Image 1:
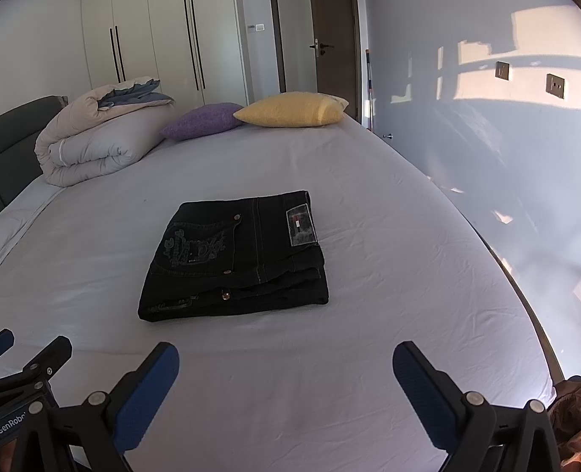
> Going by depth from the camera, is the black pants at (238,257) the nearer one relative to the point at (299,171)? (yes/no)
Yes.
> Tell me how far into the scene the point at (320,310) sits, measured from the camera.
32.0 cm.
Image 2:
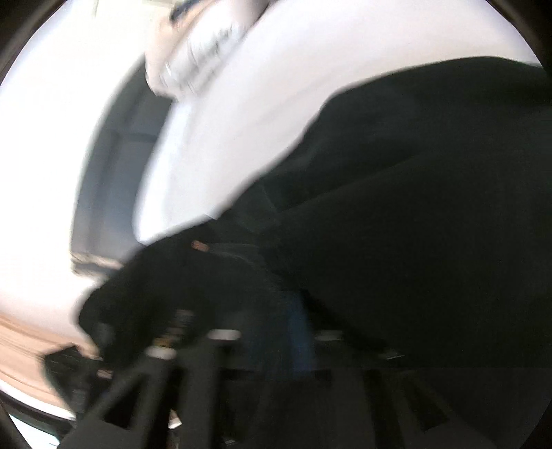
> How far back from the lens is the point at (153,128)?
116.2 cm.
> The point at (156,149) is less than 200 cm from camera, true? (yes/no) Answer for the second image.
Yes.
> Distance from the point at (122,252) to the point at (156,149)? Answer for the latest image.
72.7 cm.
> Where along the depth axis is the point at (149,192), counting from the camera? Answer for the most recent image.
98.7 cm.
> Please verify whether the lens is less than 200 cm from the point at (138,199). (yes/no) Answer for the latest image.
Yes.
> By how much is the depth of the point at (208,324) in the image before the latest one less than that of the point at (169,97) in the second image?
86.4 cm.
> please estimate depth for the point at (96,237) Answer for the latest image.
101.0 cm.
